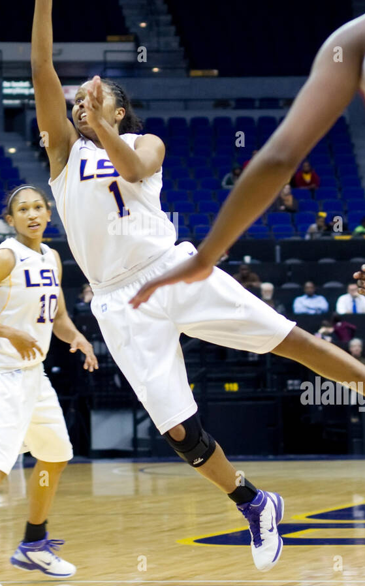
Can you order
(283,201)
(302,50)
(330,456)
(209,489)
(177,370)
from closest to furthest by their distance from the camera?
(177,370)
(209,489)
(330,456)
(283,201)
(302,50)

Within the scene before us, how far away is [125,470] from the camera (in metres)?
13.3

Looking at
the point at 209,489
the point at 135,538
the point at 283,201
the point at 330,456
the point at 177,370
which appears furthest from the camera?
the point at 283,201

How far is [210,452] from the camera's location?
4.56 m

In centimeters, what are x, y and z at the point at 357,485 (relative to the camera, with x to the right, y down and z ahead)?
(165, 181, 1050)

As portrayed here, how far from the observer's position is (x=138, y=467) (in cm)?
1363

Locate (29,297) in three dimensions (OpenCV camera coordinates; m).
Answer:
(-0.78, 0.03, 5.62)

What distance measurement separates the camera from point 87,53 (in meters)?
23.7

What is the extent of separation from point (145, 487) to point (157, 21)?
1567 centimetres

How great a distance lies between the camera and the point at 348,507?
8558 mm

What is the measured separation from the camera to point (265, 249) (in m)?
16.7

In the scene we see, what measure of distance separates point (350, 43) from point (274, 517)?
2.93m

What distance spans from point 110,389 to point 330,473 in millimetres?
3901

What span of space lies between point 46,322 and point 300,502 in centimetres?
409

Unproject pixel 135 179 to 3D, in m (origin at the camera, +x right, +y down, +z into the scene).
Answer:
(-0.18, -0.43, 4.11)

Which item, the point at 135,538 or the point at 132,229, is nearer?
the point at 132,229

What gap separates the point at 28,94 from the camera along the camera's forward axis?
78.2 feet

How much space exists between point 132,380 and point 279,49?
20.4m

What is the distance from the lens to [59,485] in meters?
11.5

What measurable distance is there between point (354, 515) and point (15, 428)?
3373 millimetres

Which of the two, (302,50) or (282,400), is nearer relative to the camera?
(282,400)

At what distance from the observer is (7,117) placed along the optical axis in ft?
76.2

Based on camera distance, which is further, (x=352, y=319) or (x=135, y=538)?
(x=352, y=319)
